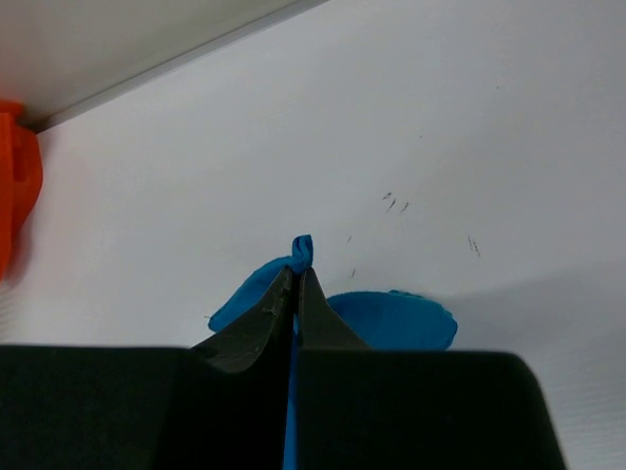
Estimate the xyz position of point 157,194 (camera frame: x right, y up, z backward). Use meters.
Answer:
(-0.200, 0.052, -0.532)

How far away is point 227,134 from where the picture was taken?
0.522 meters

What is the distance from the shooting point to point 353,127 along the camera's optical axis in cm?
46.9

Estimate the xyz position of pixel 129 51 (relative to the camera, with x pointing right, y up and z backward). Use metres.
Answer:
(-0.263, 0.263, -0.582)

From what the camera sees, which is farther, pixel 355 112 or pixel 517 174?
pixel 355 112

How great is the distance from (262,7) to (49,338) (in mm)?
520

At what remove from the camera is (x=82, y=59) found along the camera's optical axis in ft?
1.891

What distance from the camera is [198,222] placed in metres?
0.500

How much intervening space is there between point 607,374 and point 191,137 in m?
0.508

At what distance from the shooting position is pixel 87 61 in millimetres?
582

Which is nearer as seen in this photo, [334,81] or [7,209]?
[334,81]

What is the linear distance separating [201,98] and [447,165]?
335 mm

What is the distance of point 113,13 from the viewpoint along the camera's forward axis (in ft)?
1.710

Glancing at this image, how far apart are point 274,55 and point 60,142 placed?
35.5 centimetres

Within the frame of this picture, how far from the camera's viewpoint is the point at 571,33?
1.370ft

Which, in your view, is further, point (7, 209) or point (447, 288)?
point (7, 209)

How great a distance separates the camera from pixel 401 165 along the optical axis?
43.8 centimetres

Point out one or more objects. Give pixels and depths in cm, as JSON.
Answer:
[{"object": "blue tuft", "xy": [302, 251], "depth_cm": 15.5}]
